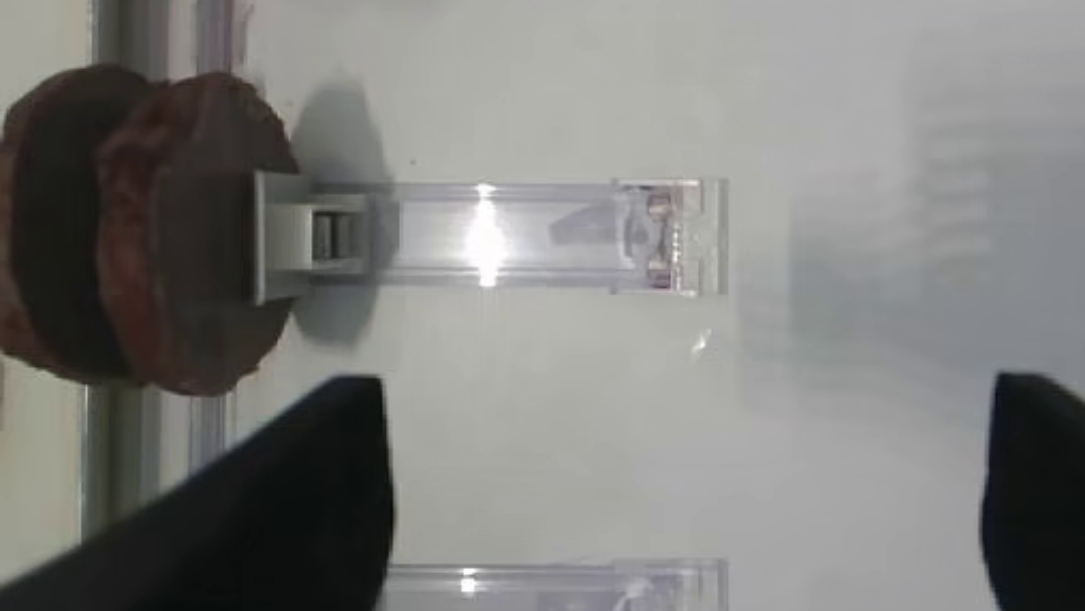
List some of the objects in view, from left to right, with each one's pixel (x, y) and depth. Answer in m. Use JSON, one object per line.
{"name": "brown burger patty", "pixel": [52, 315], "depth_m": 0.271}
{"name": "brown burger patty", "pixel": [176, 240], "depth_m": 0.267}
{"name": "white plastic clip", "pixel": [302, 233], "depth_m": 0.309}
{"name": "clear plastic rail", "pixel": [646, 236], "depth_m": 0.345}

